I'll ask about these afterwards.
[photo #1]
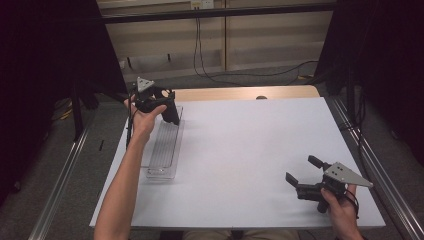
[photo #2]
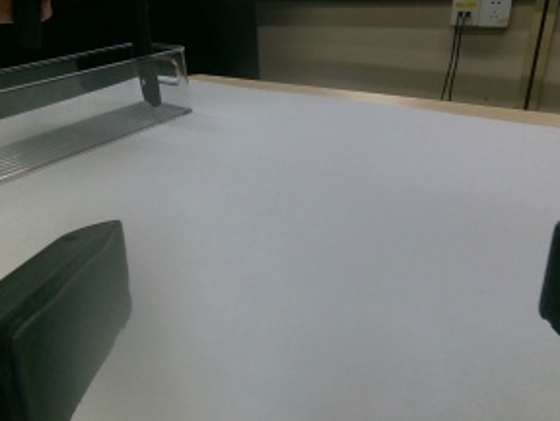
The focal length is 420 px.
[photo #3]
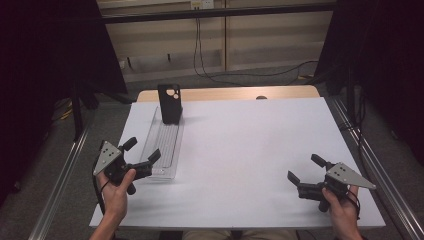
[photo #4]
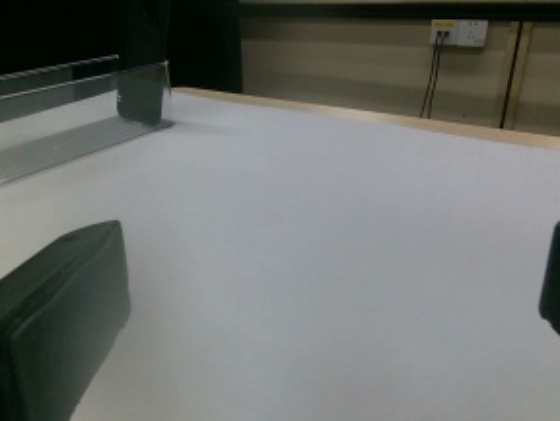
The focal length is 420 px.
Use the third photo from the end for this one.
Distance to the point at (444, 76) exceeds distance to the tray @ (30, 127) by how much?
108.7 centimetres
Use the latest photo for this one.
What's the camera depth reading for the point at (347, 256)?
25.9 centimetres
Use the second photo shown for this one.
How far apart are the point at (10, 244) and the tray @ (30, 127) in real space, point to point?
13.5 centimetres
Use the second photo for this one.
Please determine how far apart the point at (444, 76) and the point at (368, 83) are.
28.7 centimetres
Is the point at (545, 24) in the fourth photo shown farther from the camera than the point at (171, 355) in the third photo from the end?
Yes
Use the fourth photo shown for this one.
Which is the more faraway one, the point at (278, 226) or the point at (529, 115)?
The point at (529, 115)
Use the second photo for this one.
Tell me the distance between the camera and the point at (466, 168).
32.0 centimetres
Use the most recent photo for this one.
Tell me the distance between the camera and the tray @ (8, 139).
37.3 centimetres
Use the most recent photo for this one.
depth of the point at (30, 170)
39.5 centimetres
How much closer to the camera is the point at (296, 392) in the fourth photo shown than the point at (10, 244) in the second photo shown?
11.0 centimetres
